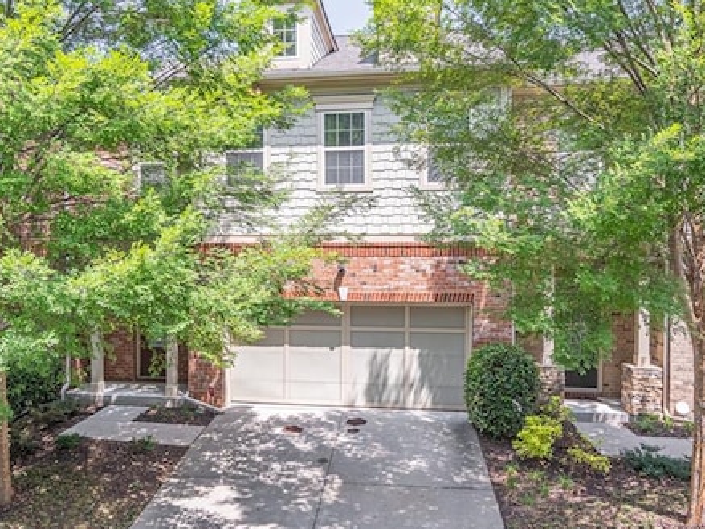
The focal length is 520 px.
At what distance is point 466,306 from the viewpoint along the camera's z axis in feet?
32.7

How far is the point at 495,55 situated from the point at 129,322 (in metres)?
4.97

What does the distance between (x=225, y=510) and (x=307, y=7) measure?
29.8ft

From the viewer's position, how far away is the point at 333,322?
402 inches

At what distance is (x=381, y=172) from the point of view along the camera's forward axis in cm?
974

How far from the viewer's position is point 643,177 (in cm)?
398

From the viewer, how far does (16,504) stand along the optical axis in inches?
229

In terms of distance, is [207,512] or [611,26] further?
[207,512]

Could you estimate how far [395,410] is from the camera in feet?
32.9

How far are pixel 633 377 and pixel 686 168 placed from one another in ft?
22.1

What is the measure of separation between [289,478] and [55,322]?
411 centimetres

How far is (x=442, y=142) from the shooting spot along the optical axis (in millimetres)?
6157

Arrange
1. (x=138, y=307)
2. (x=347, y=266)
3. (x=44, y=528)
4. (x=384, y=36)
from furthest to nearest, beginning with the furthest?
(x=347, y=266), (x=384, y=36), (x=44, y=528), (x=138, y=307)

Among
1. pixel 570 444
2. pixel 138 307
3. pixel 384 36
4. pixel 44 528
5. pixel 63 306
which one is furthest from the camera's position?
pixel 570 444

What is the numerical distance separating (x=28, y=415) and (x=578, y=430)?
9.36 m

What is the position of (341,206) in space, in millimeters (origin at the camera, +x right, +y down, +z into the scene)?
(-188, -878, 8029)

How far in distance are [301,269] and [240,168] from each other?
1.52 m

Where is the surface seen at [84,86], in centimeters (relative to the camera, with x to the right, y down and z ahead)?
(-211, -140, 404)

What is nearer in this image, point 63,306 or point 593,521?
point 63,306

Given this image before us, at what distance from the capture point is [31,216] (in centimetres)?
499

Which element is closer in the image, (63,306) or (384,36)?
(63,306)

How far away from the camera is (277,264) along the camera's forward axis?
18.8ft

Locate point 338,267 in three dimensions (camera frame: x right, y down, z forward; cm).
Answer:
(-29, 7, 980)
